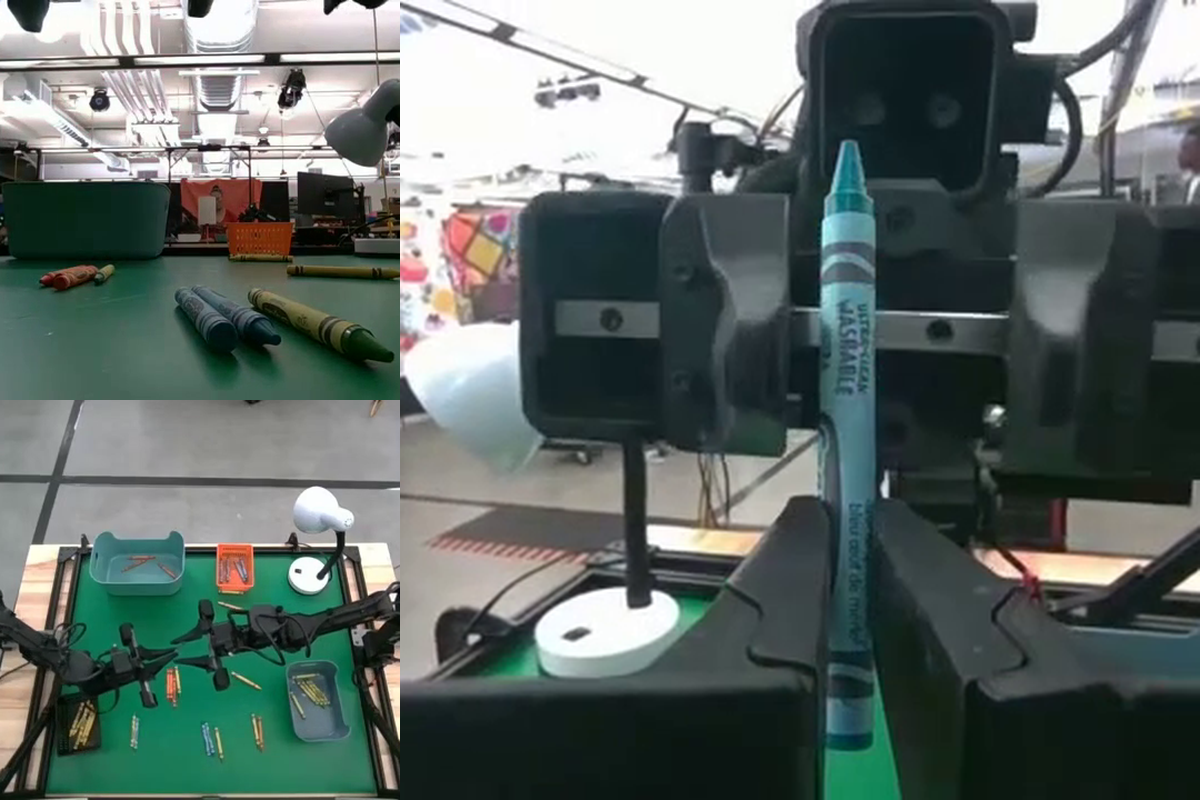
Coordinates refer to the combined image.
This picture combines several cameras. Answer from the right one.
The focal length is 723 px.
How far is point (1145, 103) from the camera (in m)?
4.34
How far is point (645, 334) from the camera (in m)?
0.18
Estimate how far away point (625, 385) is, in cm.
18.3
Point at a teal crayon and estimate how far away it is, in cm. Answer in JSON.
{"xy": [843, 401], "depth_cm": 10.7}
